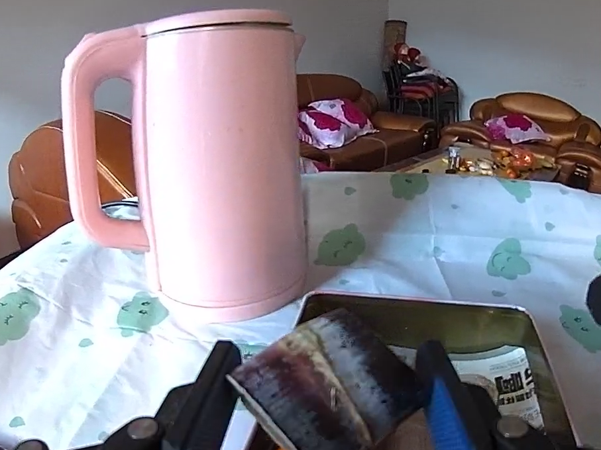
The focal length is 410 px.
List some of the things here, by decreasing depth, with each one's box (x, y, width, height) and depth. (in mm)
1. brown leather sofa: [297, 73, 139, 98], 3119 mm
2. brown leather sofa: [9, 111, 127, 138], 1372 mm
3. pink electric kettle: [62, 10, 245, 311], 284 mm

